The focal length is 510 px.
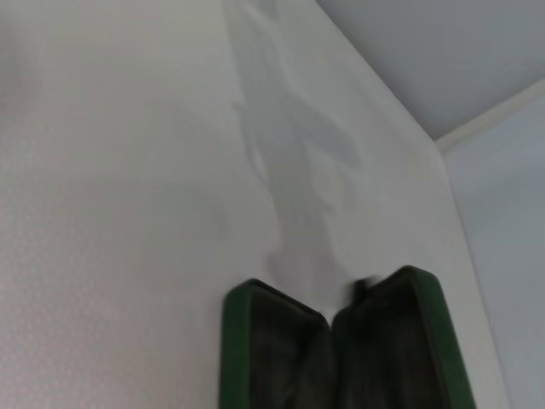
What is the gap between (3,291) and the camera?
137 mm

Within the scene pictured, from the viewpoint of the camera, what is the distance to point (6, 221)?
14.5 cm

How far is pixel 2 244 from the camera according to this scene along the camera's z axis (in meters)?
0.140
